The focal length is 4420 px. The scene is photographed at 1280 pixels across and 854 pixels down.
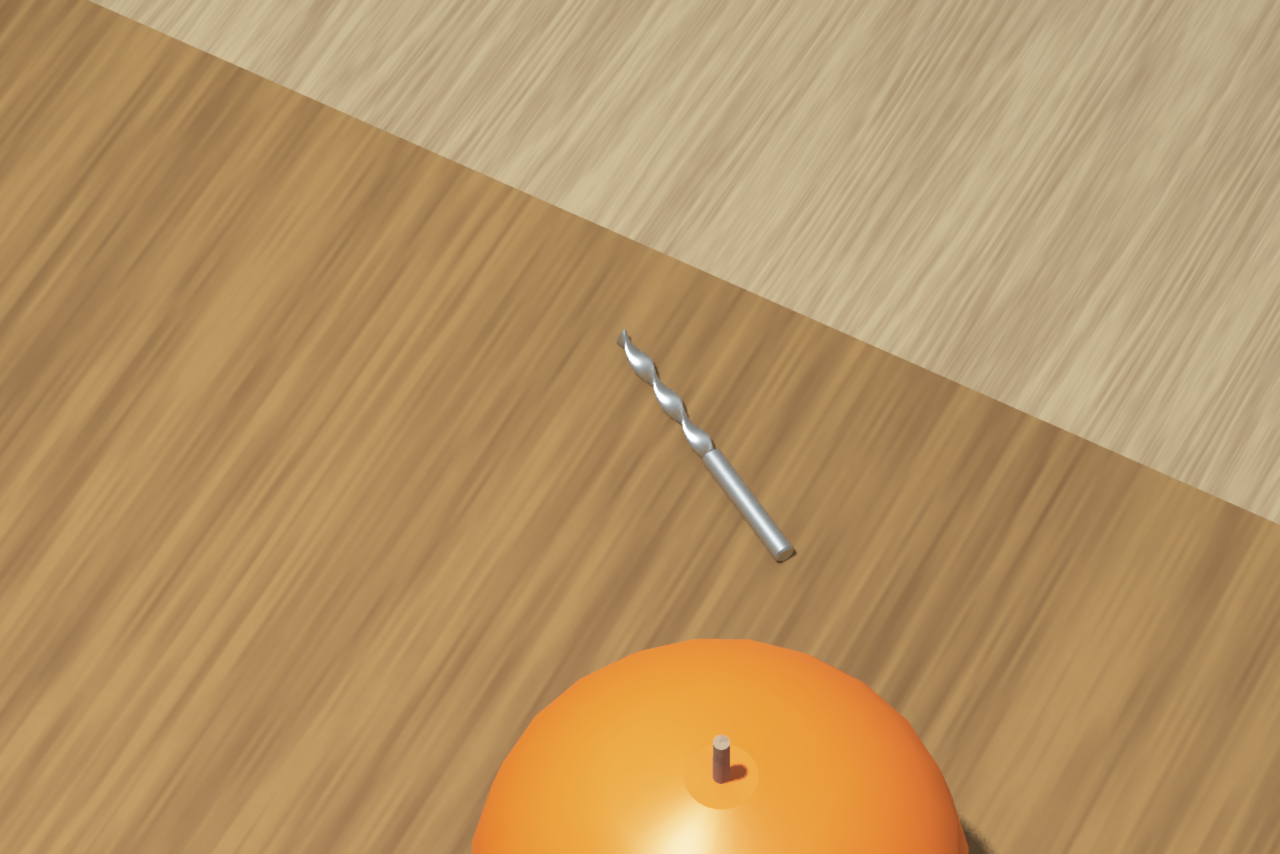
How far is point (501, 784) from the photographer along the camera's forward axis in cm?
66.5

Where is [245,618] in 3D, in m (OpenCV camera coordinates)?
(-0.066, 0.032, 0.741)

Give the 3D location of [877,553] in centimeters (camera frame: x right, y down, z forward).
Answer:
(4.0, 2.1, 74.7)

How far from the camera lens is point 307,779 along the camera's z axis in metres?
0.724

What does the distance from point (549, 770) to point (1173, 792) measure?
0.121 m

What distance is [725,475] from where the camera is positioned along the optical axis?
2.465 feet

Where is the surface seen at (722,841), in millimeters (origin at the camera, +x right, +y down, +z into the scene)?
(12, 60, 639)

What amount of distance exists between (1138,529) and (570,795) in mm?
143

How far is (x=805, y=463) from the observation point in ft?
2.484

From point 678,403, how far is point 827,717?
0.118 metres

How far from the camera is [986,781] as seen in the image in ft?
2.371

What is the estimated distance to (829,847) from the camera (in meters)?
0.641

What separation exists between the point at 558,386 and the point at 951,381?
0.224ft

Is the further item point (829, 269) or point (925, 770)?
point (829, 269)

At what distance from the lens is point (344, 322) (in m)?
0.774

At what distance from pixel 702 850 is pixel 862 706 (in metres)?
0.038

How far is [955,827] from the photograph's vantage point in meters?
0.663

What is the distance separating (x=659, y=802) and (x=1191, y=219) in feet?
0.636

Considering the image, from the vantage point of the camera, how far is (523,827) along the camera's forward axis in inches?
25.69

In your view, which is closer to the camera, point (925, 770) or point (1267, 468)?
point (925, 770)

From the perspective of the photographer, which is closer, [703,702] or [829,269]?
[703,702]
